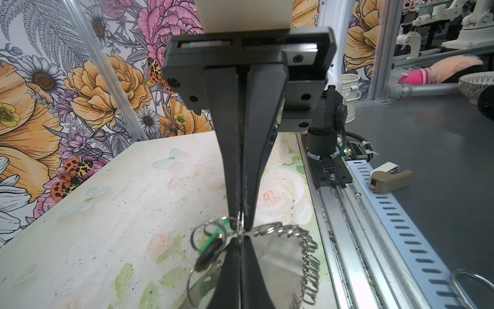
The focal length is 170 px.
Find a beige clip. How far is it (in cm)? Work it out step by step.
Location: (390, 180)
Edges: (385, 163), (395, 189)
Apparent size = sqrt((395 - 385)^2 + (189 - 163)^2) = 28 px
Real size ≈ 4.7 cm
Depth = focal length * real size / apparent size = 170 * 4.7 / 28 = 28.5 cm
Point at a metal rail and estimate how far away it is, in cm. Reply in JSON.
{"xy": [347, 214], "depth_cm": 29.4}
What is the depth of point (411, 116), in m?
0.484
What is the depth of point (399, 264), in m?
0.222
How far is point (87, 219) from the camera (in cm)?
42.9
